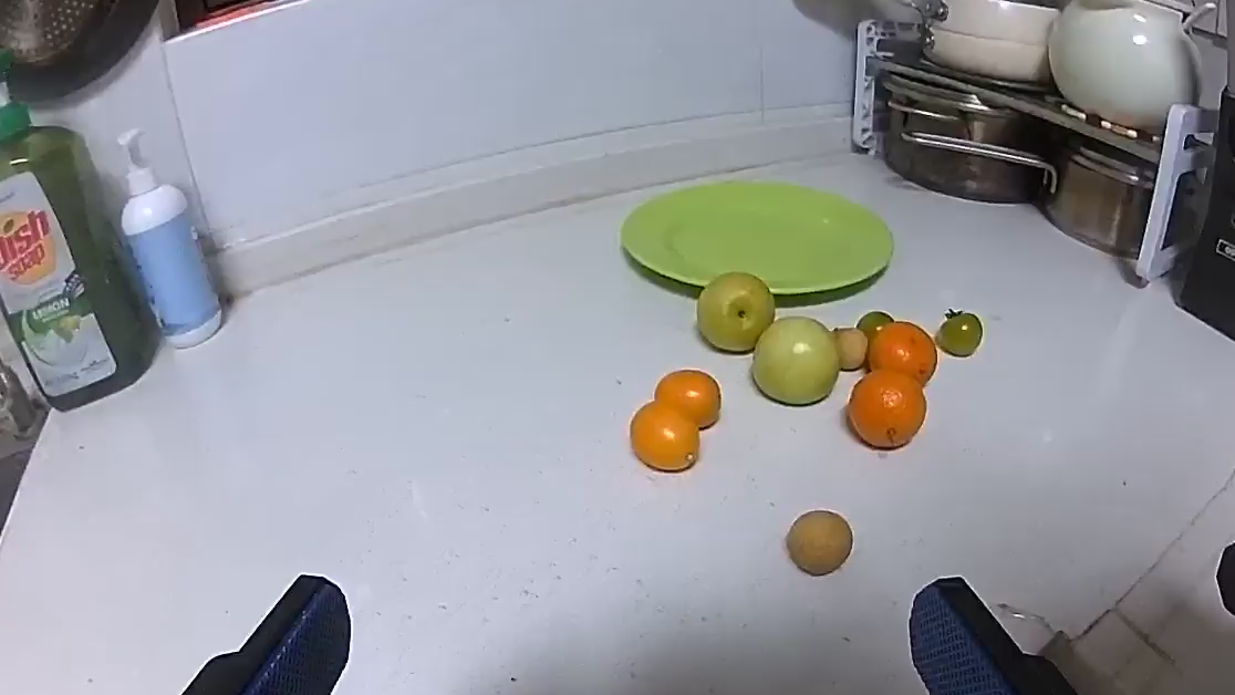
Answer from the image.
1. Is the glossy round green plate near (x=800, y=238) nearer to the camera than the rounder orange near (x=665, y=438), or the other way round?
The rounder orange
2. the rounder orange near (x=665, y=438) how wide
3.4 centimetres
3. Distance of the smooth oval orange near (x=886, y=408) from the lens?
32.8 centimetres
